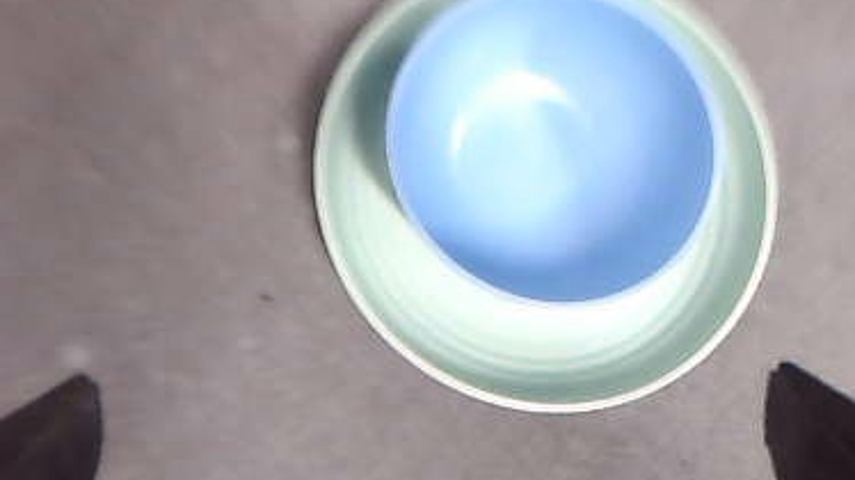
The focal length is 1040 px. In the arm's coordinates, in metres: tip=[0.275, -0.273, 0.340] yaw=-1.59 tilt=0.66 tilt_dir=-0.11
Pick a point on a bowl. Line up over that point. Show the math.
Bowl: at (549, 140)
Going straight down, the gripper lands at: (390, 451)
Gap right in the image ≈ 0.070 m
Gap up in the image ≈ 0.133 m
Image right, in the arm's axes = (cos(yaw), sin(yaw)) = (cos(-1.59), sin(-1.59)) = (-0.019, -1.000)
Image up, in the arm's axes = (-sin(yaw), cos(yaw)) = (1.000, -0.019)
Move = gap right × image right + gap up × image up = 0.070 × (-0.019, -1.000) + 0.133 × (1.000, -0.019) = (0.132, -0.073) m
New position = tip + move = (0.275, -0.273) + (0.132, -0.073) = (0.407, -0.346) m
Distance to move = √(0.132² + (-0.073)²) = 0.151 m
Lined up to begin with (within 0.02 m)? 0.151 ≥ 0.02, so no
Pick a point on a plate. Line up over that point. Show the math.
Plate: at (723, 286)
Going straight down, the gripper lands at: (390, 451)
Gap right in the image ≈ 0.148 m
Gap up in the image ≈ 0.070 m
Image right, in the arm's axes = (cos(yaw), sin(yaw)) = (cos(-1.59), sin(-1.59)) = (-0.019, -1.000)
Image up, in the arm's axes = (-sin(yaw), cos(yaw)) = (1.000, -0.019)
Move = gap right × image right + gap up × image up = 0.148 × (-0.019, -1.000) + 0.070 × (1.000, -0.019) = (0.067, -0.149) m
New position = tip + move = (0.275, -0.273) + (0.067, -0.149) = (0.342, -0.422) m
Distance to move = √(0.067² + (-0.149)²) = 0.163 m
Lined up to begin with (within 0.02 m)? 0.163 ≥ 0.02, so no
